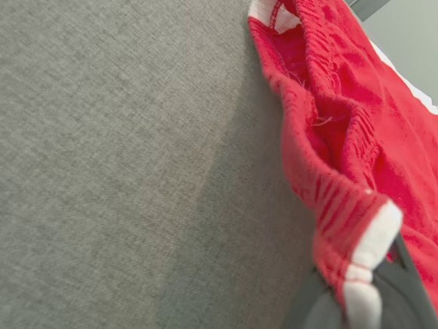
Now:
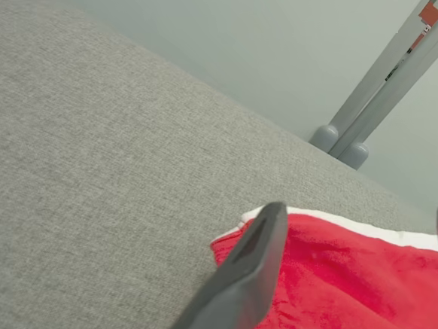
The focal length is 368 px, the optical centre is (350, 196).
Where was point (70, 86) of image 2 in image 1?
out of view
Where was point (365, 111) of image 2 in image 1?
out of view
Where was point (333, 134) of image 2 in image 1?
hidden
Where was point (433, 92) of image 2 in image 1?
out of view
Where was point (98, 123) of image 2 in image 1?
out of view
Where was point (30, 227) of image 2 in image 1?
out of view
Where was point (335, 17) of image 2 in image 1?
out of view
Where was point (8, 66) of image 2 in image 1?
out of view
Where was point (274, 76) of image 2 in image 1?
out of view
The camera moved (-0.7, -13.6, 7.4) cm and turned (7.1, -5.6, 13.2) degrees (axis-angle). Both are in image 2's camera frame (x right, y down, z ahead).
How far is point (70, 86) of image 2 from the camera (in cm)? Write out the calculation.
In image 1: out of view, so can't triangulate
Estimated depth ≈ 20.4 cm
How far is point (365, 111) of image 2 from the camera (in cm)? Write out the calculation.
In image 1: out of view, so can't triangulate
Estimated depth ≈ 63.1 cm
